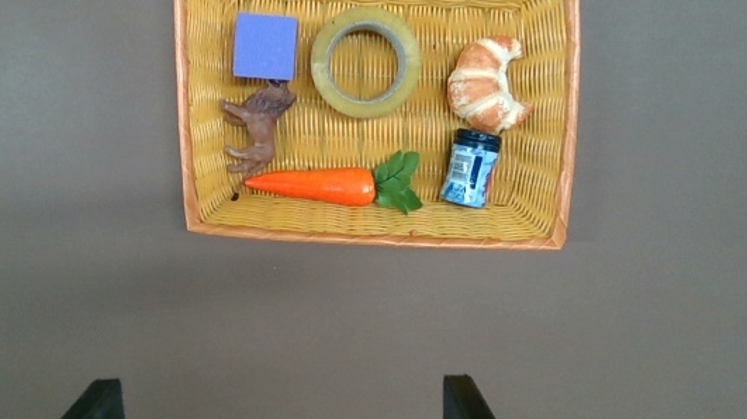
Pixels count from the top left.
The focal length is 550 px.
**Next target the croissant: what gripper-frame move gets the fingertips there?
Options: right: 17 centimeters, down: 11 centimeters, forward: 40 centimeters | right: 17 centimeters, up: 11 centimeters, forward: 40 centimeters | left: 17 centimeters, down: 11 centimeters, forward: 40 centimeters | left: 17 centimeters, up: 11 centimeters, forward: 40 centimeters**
right: 17 centimeters, up: 11 centimeters, forward: 40 centimeters

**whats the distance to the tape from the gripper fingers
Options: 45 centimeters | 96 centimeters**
45 centimeters

